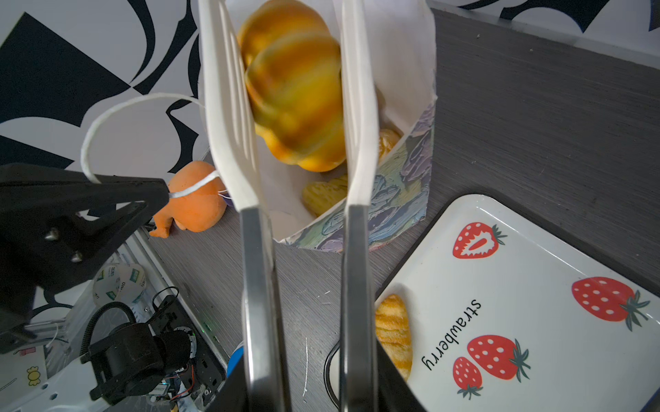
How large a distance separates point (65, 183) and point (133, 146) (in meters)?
0.43

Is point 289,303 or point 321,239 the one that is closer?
point 321,239

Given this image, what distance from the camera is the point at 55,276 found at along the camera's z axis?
0.492 feet

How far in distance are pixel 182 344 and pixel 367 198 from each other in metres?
0.48

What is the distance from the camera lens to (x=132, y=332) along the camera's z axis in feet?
1.11

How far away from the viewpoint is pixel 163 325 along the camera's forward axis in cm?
45.1

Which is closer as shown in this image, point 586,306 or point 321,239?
point 321,239

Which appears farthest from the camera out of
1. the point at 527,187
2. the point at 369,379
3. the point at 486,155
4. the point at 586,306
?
the point at 486,155

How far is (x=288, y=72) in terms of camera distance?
0.10m

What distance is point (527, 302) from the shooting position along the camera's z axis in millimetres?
292

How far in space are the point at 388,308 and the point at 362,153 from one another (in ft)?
0.97

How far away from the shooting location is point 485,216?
32.6 centimetres

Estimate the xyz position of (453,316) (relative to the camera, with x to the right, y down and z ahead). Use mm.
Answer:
(189, 138, 314)

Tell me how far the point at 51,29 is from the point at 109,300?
0.45 metres

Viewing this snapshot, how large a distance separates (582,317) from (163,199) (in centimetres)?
46.0

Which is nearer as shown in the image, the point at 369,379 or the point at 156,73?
the point at 369,379

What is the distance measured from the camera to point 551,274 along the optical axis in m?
0.29

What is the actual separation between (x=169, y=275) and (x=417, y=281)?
19.45 inches

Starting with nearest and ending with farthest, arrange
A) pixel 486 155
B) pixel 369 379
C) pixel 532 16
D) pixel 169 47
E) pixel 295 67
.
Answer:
pixel 369 379 → pixel 295 67 → pixel 486 155 → pixel 532 16 → pixel 169 47

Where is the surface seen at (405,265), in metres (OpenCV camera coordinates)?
(0.136, 0.081, 0.346)

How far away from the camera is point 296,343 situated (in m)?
0.38

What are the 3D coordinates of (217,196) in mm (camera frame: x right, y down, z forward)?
(-178, -20, 425)

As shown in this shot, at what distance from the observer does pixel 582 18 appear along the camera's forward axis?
0.34 meters
